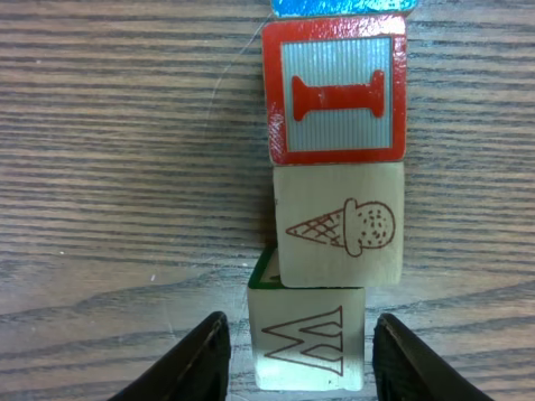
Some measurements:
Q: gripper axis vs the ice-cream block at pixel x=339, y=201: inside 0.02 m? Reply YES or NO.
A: NO
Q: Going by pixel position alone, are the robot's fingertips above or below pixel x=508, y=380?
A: above
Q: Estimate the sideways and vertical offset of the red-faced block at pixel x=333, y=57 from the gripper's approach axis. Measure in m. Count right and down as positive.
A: [0.007, -0.067]
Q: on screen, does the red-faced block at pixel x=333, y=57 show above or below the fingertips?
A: above
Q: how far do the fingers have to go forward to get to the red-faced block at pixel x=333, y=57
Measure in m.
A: 0.009
